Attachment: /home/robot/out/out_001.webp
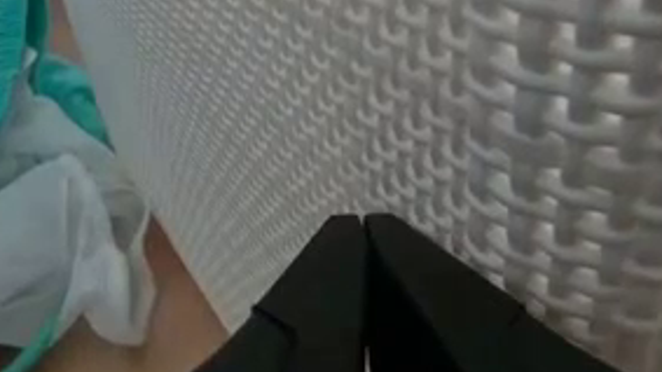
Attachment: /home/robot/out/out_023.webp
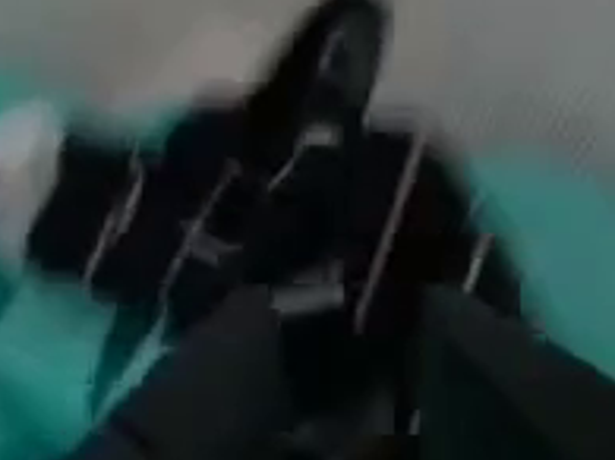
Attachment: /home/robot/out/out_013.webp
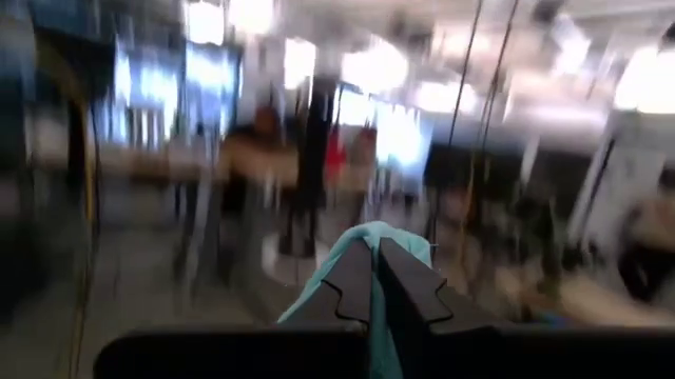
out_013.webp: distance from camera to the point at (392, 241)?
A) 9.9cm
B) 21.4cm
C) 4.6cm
A
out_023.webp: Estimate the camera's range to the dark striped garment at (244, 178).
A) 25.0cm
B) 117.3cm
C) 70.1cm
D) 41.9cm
A
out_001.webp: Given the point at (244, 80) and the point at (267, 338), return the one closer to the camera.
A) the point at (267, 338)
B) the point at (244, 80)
A
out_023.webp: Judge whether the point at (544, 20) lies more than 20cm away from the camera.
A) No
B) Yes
B
